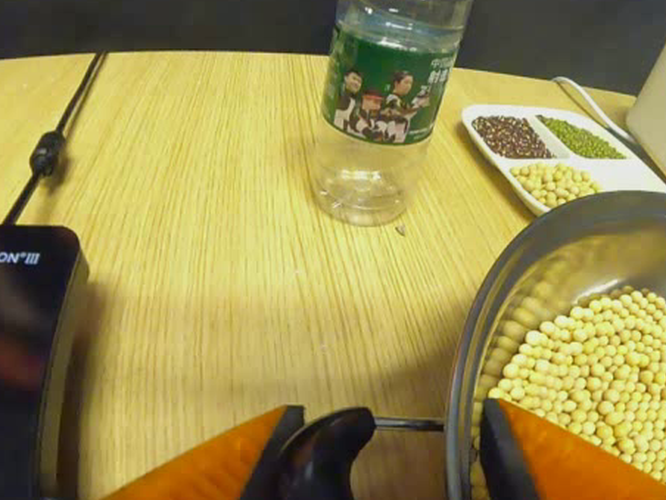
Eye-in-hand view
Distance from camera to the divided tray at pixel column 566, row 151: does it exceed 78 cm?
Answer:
No.
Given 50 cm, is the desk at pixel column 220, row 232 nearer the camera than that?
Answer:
Yes.
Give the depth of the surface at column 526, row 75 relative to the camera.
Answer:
56.8 cm.
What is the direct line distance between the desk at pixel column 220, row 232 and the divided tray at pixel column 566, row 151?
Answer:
26.8 cm.
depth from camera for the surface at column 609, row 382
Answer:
18.0 cm.
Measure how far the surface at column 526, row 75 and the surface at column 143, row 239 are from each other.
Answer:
55.8 cm.
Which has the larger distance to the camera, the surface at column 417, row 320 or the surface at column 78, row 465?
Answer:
The surface at column 417, row 320.
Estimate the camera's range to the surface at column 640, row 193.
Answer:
19.1 cm.
